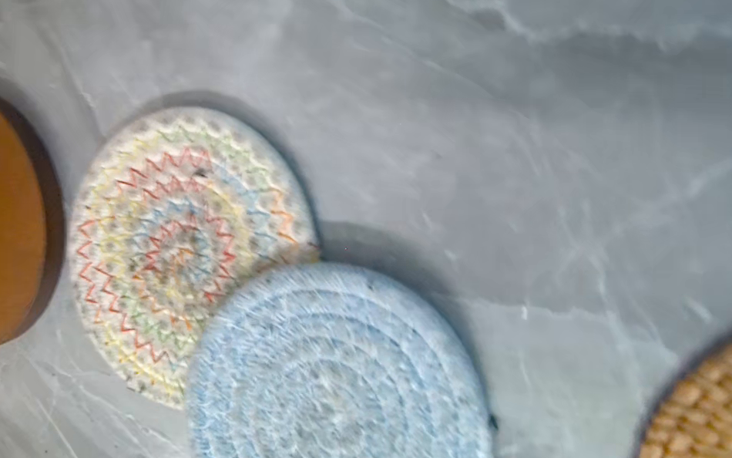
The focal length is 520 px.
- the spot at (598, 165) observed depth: 16.2 centimeters
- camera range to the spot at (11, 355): 21.4 centimeters
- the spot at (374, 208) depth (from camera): 17.5 centimeters
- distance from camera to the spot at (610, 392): 16.9 centimeters
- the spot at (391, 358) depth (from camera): 17.4 centimeters
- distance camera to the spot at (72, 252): 19.3 centimeters
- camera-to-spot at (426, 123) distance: 16.8 centimeters
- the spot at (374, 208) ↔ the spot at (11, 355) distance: 17.5 centimeters
